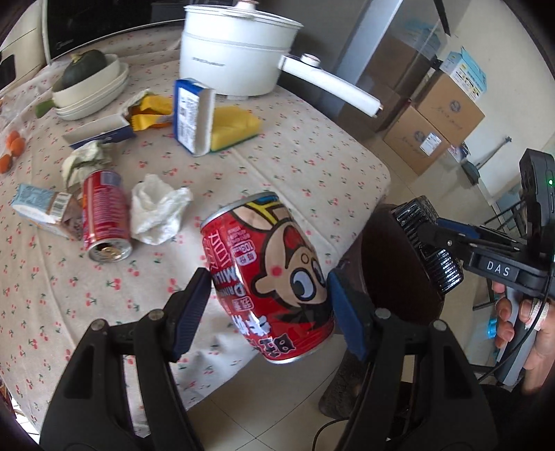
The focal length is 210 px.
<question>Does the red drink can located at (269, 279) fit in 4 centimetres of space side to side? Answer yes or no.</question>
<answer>no</answer>
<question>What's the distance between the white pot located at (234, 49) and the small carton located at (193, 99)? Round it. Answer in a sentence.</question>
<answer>The segment joining the white pot located at (234, 49) and the small carton located at (193, 99) has a length of 17 centimetres.</answer>
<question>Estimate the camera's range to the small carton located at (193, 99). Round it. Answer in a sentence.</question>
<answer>The distance from the camera to the small carton located at (193, 99) is 20 centimetres.</answer>
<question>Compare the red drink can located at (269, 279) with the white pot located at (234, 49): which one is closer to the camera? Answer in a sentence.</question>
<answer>In this photo, of the red drink can located at (269, 279) and the white pot located at (234, 49), the one closer to the camera is the red drink can.</answer>
